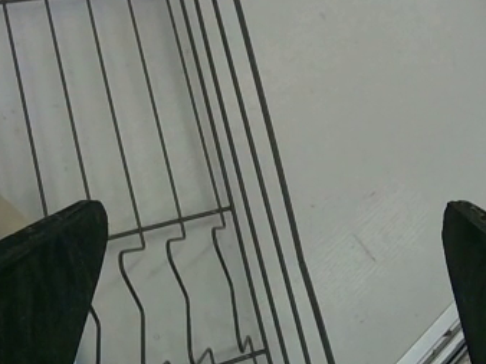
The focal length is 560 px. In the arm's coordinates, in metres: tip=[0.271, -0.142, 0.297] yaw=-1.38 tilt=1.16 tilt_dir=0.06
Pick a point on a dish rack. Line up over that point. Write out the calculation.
Dish rack: at (49, 49)
Spot straight below the gripper: (183, 266)
Offset right in the image ≈ -0.108 m
Offset up in the image ≈ 0.161 m
Image right, in the arm's axes = (cos(yaw), sin(yaw)) = (cos(-1.38), sin(-1.38)) = (0.190, -0.982)
Image up, in the arm's axes = (-sin(yaw), cos(yaw)) = (0.982, 0.190)
Move = offset right * image right + offset up * image up = -0.108 * (0.190, -0.982) + 0.161 * (0.982, 0.190) = (0.138, 0.137) m
Target = tip + move = (0.271, -0.142) + (0.138, 0.137) = (0.409, -0.005) m
Length of the move = sqrt(0.138^2 + 0.137^2) = 0.194 m
Lined up to begin with (within 0.02 m)? 0.194 >= 0.02, so no
